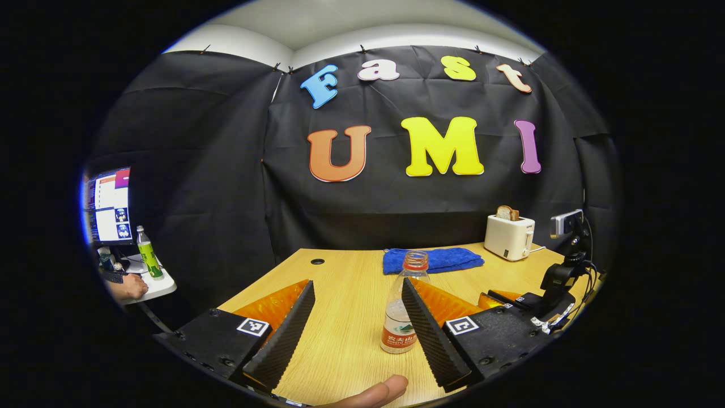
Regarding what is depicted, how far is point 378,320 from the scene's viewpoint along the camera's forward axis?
295 mm

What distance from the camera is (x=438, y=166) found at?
65.7cm

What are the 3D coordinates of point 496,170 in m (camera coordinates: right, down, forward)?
(0.575, -0.183, 0.599)

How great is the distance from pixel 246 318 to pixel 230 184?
768 mm

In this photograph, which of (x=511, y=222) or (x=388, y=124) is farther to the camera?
(x=388, y=124)

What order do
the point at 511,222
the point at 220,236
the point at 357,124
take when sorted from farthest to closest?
1. the point at 357,124
2. the point at 220,236
3. the point at 511,222

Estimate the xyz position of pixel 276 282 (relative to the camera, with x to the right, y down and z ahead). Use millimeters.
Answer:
(-247, 246, 448)

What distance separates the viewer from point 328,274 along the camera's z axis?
526mm

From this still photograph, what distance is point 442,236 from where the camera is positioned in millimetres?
694

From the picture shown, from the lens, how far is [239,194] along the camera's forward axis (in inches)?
26.35

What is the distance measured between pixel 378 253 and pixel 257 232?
0.559 m

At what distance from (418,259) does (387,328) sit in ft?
0.401

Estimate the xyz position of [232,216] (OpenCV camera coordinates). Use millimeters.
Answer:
(-549, 39, 633)

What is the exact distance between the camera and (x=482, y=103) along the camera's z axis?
0.577m

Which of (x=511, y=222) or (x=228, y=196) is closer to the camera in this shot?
(x=511, y=222)

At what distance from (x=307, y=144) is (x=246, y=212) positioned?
45.5 cm

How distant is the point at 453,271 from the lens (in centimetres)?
47.5

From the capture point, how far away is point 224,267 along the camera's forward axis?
568 millimetres

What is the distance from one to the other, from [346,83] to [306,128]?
356mm

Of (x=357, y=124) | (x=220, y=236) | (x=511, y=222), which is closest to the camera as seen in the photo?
(x=511, y=222)

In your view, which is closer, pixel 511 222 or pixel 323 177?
pixel 511 222

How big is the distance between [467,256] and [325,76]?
119.9 cm

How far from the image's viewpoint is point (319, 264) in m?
0.604
